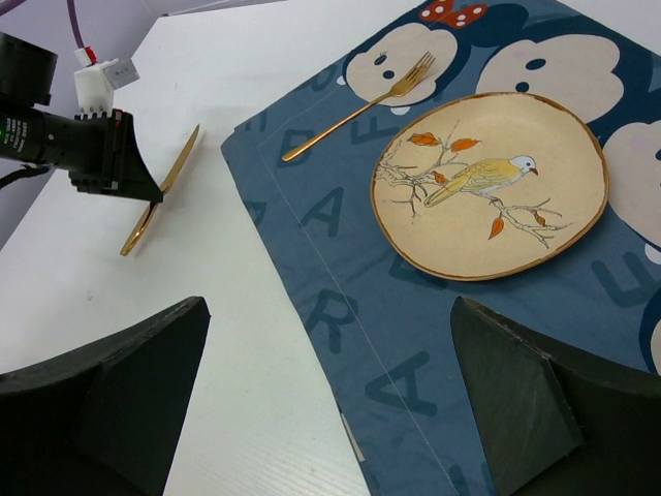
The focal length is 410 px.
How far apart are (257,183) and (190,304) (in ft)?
1.28

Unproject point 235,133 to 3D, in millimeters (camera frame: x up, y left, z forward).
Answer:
(158, 127, 569)

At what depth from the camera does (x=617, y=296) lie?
0.990 ft

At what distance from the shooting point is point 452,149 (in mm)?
409

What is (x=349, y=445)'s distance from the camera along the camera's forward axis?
0.33 m

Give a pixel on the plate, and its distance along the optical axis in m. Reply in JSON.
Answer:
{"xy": [491, 181], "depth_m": 0.376}

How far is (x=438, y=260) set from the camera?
35.7 centimetres

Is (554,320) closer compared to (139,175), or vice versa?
(554,320)

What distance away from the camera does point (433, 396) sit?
322mm

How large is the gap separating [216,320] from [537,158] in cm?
35.8

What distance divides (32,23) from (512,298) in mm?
874

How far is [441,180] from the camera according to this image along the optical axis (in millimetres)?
398

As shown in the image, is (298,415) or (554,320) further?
(298,415)

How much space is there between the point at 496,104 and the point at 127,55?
784mm

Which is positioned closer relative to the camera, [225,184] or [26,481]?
[26,481]

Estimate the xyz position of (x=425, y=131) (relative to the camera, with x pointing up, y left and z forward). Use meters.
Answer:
(0.119, -0.101, 0.420)

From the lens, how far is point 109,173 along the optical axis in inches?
17.89

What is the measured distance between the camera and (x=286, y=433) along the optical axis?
1.171ft
